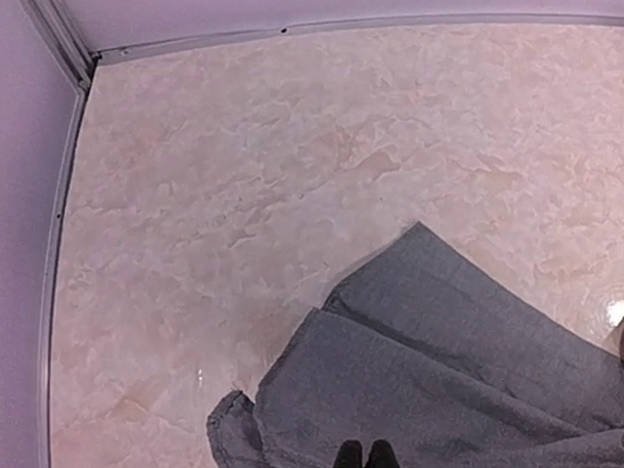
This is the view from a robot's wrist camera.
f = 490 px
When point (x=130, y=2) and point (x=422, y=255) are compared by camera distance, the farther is point (x=130, y=2).
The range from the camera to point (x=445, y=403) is 14.0 in.
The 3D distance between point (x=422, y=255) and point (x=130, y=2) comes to 17.2 in.
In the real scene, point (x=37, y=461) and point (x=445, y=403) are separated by 15.4 in, point to point.
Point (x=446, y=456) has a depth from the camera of 13.3 in.
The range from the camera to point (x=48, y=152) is 20.2 in.
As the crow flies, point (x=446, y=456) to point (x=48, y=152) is 20.5 in.
